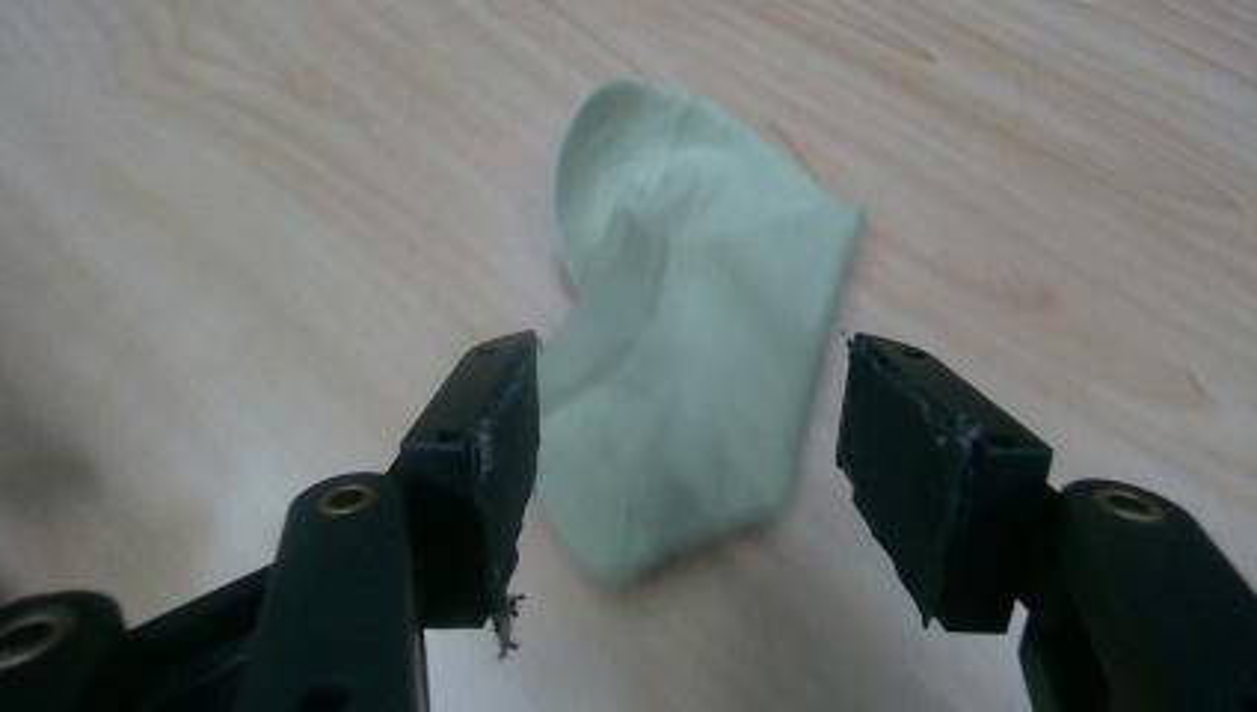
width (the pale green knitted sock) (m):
0.065
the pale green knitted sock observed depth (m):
0.192
